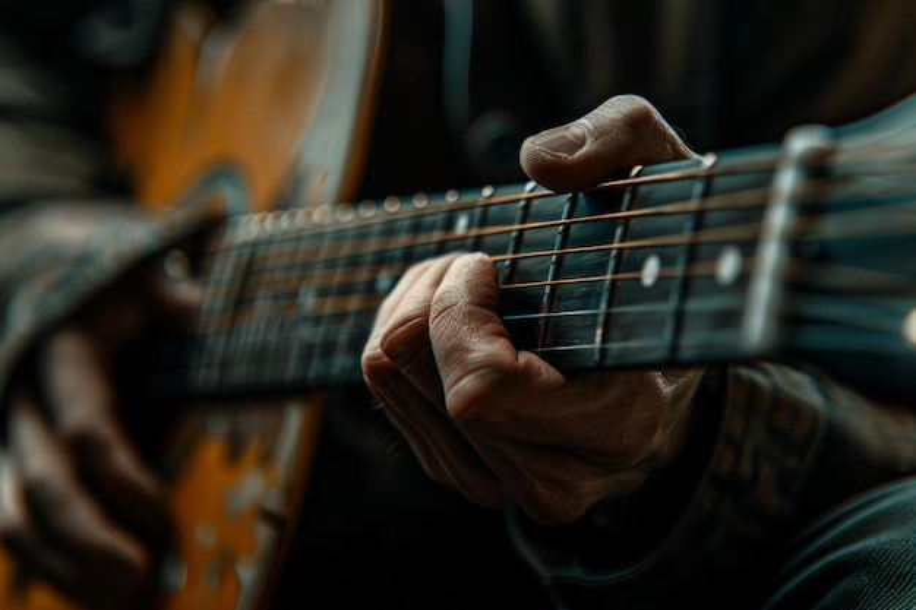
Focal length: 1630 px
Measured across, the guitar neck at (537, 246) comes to 4 cm.
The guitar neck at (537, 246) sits 46 cm from the camera.
